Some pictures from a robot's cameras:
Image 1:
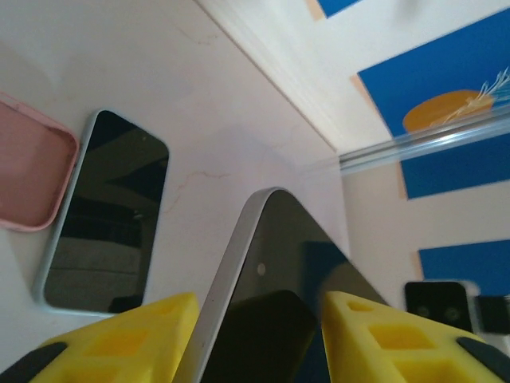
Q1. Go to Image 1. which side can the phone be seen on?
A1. left

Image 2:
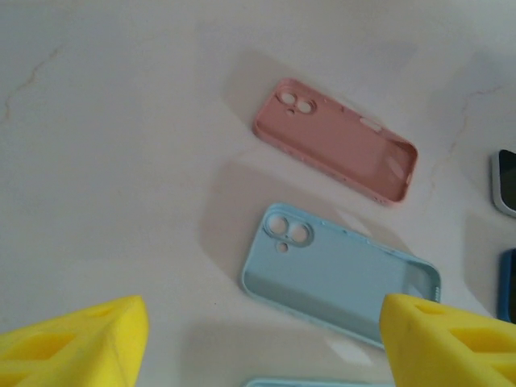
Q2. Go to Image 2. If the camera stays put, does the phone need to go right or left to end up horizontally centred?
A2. left

